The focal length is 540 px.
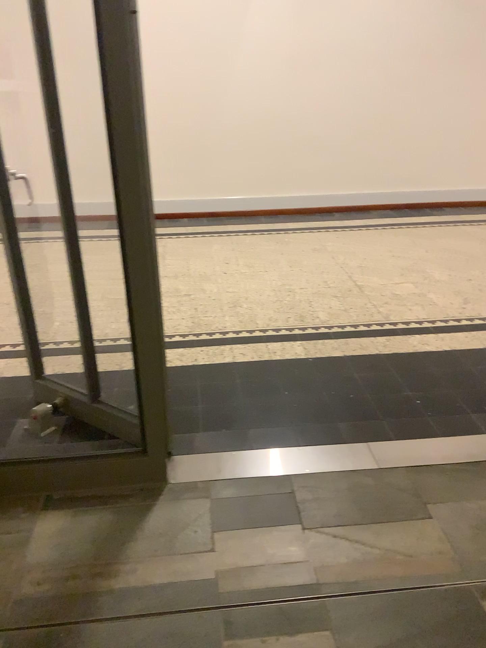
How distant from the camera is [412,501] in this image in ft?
6.33

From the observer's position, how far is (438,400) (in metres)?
2.52

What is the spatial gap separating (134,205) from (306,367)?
4.95 ft

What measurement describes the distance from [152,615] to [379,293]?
2714 millimetres

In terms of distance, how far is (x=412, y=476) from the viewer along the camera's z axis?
6.76 ft

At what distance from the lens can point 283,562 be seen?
1.69m

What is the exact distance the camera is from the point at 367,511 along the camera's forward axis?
1.88 metres

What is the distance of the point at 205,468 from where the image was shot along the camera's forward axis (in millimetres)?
2100

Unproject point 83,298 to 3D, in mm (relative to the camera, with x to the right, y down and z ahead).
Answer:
(-511, -59, 1732)

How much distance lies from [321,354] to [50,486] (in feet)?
5.13

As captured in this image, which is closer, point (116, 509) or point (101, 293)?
point (116, 509)

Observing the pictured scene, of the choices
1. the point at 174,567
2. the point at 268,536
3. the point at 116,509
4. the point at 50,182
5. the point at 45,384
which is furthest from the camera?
the point at 45,384

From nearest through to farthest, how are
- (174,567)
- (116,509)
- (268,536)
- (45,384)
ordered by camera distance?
1. (174,567)
2. (268,536)
3. (116,509)
4. (45,384)

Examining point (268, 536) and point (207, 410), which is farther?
point (207, 410)

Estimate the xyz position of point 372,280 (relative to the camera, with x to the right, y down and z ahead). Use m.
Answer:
(0.96, -0.27, 3.96)

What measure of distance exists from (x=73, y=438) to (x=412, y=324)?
209 centimetres

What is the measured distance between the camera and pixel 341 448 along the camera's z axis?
2.21 metres

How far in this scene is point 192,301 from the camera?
362 centimetres

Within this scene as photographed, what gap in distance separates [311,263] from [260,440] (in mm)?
2339

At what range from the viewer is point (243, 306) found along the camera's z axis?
356 centimetres

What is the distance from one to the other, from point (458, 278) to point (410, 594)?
286 centimetres

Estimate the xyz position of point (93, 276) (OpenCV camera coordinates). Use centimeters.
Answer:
(-71, -20, 256)

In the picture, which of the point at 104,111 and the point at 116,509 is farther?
the point at 116,509
